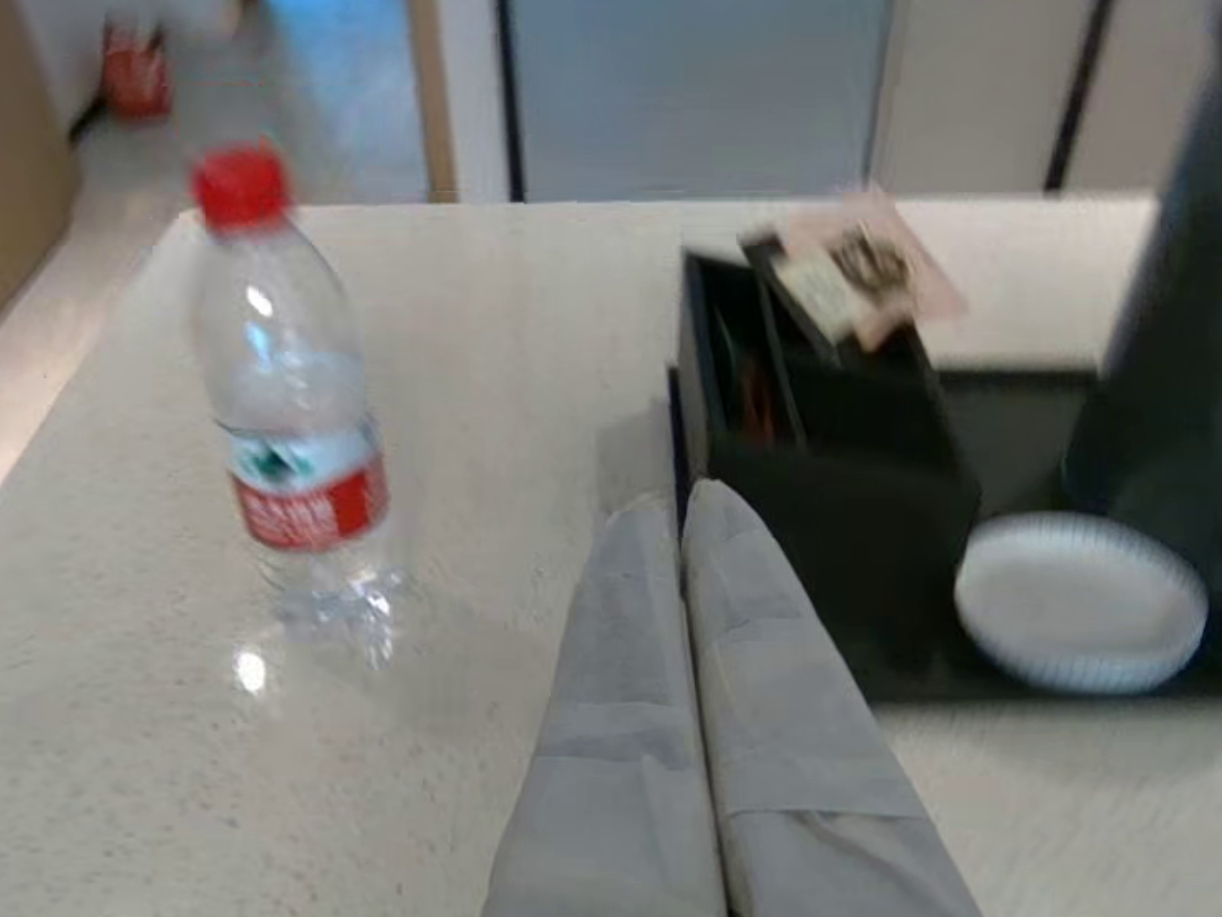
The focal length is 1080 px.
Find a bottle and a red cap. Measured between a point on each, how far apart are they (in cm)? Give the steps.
Bottle: at (279, 355), depth ≈ 35.2 cm
Red cap: at (241, 184), depth ≈ 32.5 cm
Gap in the image plane ≈ 4.6 cm
Depth gap = 35.2 - 32.5 = 2.7 cm
Distance = sqrt(gap in the image plane^2 + depth gap^2) = sqrt(4.6^2 + 2.7^2) = 5.3 cm
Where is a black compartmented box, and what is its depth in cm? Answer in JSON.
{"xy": [949, 430], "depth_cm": 48.0}
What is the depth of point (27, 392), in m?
2.010
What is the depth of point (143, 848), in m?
0.412
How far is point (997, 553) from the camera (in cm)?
49.8
